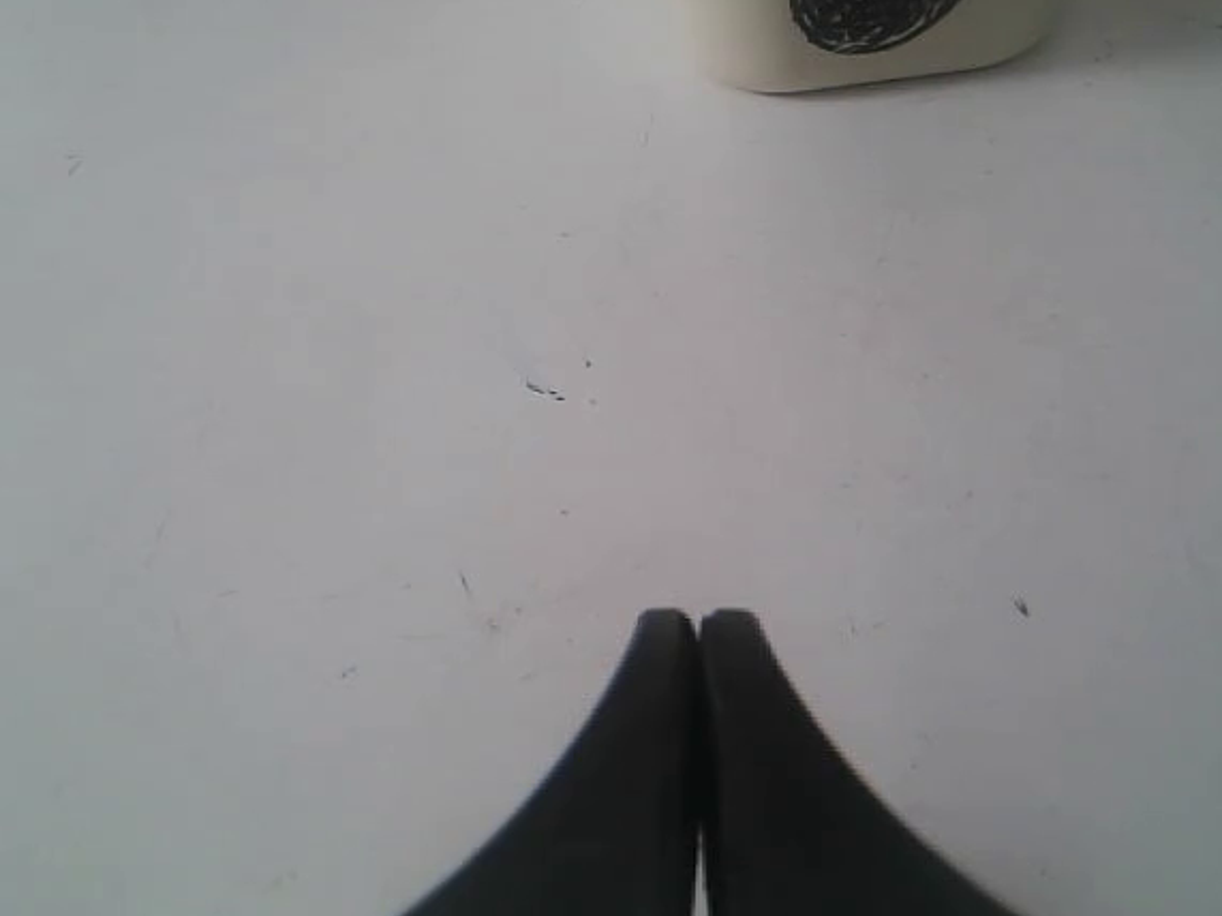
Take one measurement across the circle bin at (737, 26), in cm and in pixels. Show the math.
Physical span ~ 13.6 cm
Opposite edges: (703, 18), (1051, 18)
Apparent span = 1051 - 703 = 348 px
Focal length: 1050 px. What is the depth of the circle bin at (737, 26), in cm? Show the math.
Depth = focal length * physical span / apparent span = 1050 * 13.6 / 348 = 41.0 cm
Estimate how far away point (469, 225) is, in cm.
38.5
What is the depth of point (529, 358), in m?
0.33
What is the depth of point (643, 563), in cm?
27.1
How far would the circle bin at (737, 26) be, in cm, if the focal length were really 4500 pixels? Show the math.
Depth = focal length * physical span / apparent span = 4500 * 13.6 / 348 = 175.9 cm
